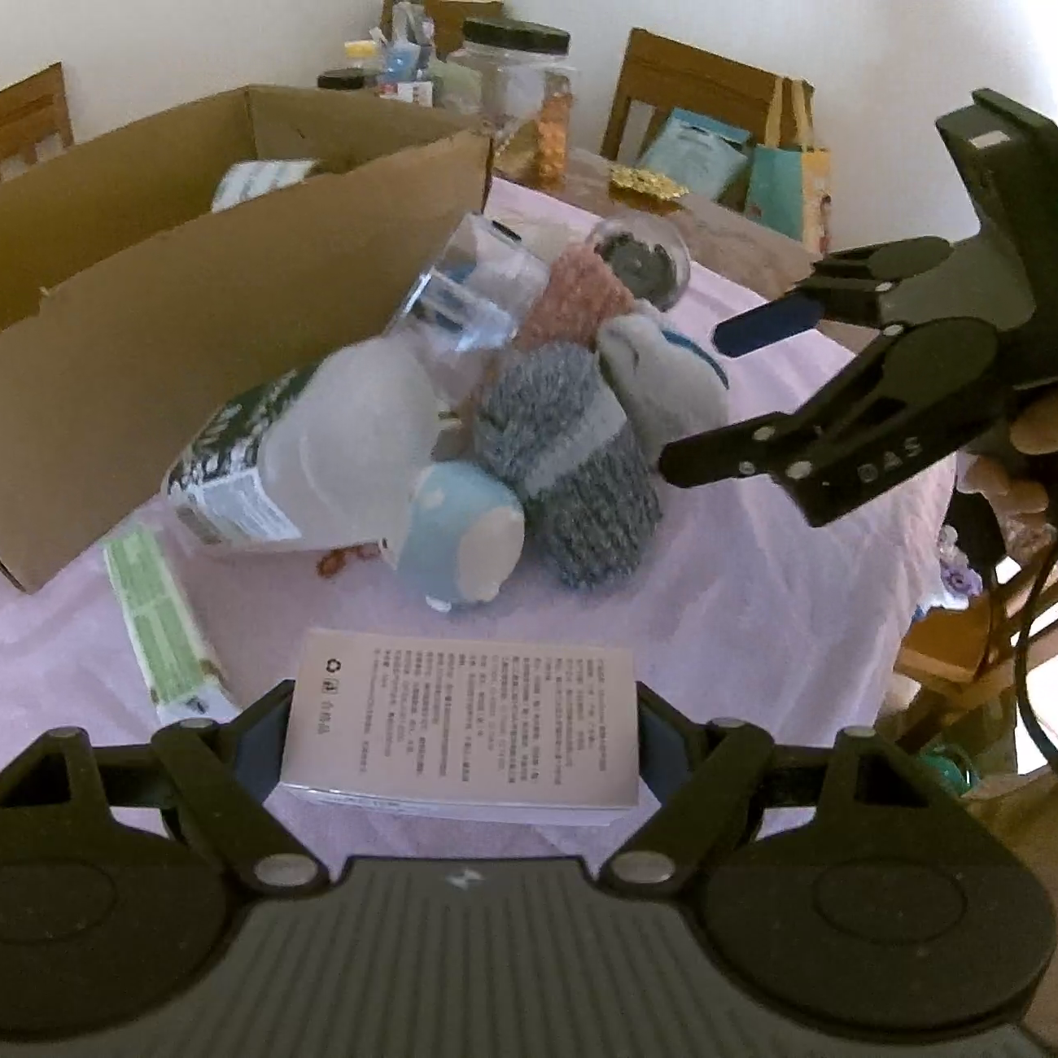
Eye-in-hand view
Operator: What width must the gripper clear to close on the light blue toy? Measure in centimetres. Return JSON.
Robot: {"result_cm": 3.8}
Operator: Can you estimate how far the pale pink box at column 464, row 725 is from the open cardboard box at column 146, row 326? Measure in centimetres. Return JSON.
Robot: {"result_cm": 16.5}
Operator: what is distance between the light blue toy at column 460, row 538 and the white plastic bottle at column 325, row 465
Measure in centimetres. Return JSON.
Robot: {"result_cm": 4.5}
